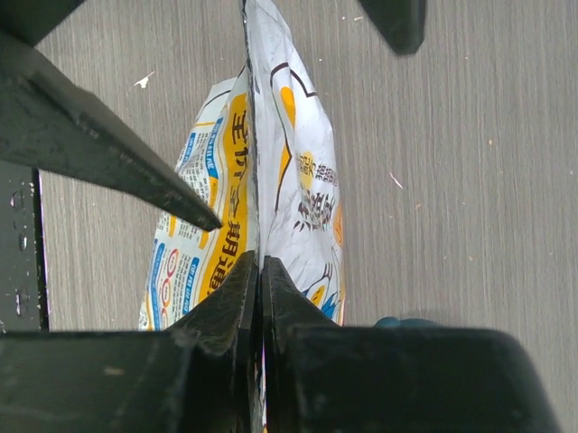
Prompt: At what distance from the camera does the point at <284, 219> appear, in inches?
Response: Roughly 6 in.

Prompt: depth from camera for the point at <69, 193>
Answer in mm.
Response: 361 mm, roughly.

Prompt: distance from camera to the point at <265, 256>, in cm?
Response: That's 14 cm.

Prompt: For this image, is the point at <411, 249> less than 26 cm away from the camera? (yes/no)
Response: No.

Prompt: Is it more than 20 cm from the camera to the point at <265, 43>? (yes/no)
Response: No.

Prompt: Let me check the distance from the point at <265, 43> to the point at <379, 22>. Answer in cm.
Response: Straight line: 4 cm.

